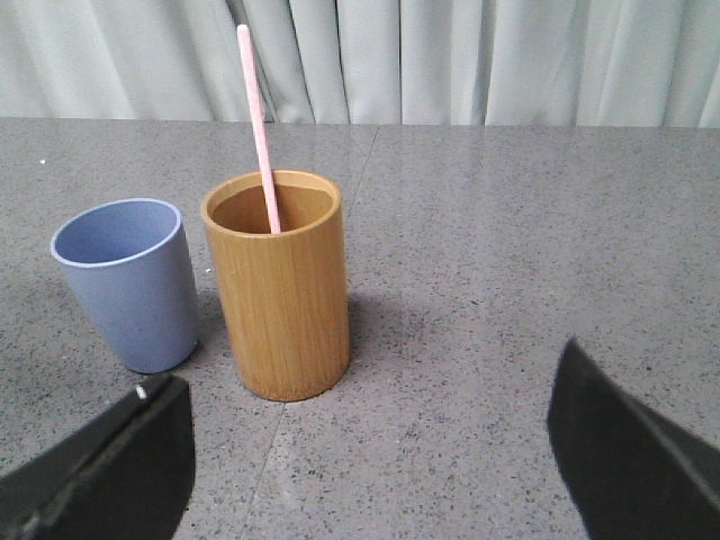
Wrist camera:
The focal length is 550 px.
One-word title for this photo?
Cups
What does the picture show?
Two cups stand side by side on a speckled grey surface, one with a thin pink stick in it, with dark gripper fingers in the foreground and a pale curtain behind.
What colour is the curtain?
The curtain is whitish grey.
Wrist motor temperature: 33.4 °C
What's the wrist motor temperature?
The wrist motor is at 33.4 °C.
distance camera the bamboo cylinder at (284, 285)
31.1cm
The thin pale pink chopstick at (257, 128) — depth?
34.1cm
